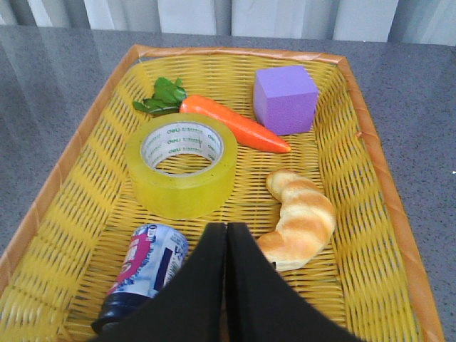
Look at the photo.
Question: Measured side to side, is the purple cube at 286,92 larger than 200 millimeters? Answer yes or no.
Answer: no

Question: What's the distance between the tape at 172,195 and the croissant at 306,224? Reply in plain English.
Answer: 121 millimeters or so.

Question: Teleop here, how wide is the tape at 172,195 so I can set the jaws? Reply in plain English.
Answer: About 102 millimeters across.

